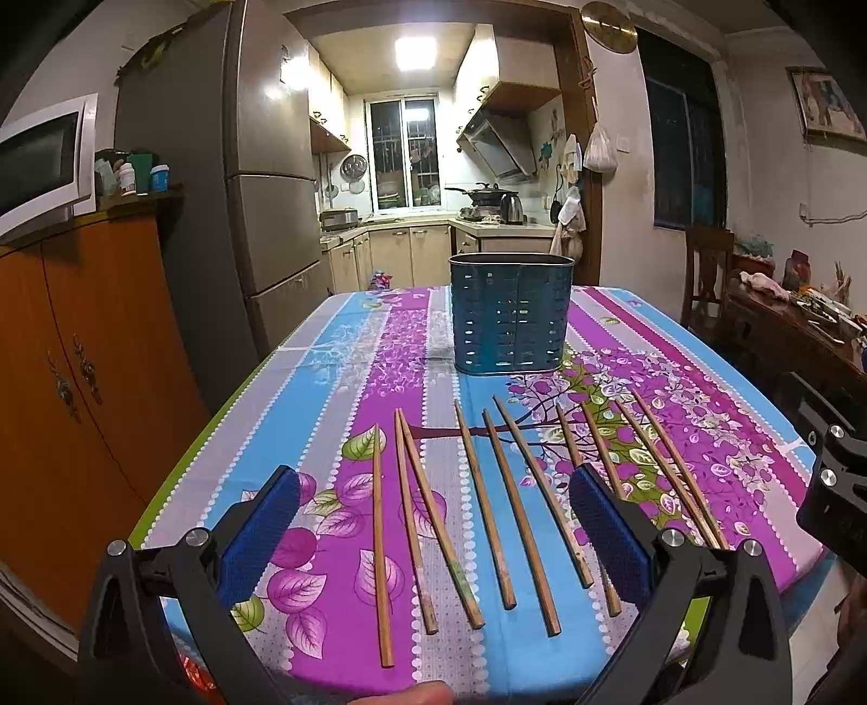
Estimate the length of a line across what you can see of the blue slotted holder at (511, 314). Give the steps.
Physical span ≈ 14.0 cm
Edge pixels: (452, 314), (567, 314)
Span in the image = 567 - 452 = 115 px
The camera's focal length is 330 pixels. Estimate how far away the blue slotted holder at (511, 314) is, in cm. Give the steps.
Distance = focal length · physical span / span in the image = 330 · 14.0 / 115 = 40.2 cm
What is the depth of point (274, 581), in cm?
17.8
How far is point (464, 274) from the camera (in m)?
0.36
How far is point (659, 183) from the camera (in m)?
1.30
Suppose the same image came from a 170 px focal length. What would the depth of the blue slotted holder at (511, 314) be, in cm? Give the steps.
Distance = focal length · physical span / span in the image = 170 · 14.0 / 115 = 20.7 cm
